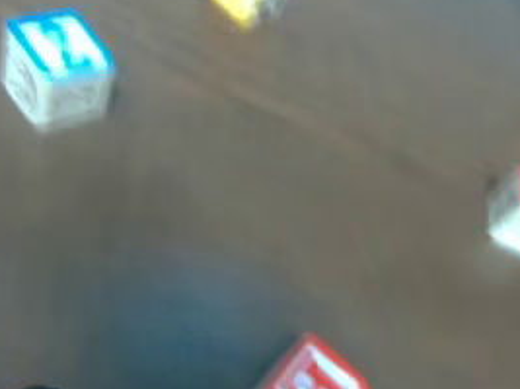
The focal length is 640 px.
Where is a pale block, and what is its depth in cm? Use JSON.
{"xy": [57, 55], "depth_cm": 23.7}
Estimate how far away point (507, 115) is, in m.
0.426
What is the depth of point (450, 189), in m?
0.352
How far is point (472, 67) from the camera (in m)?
0.440
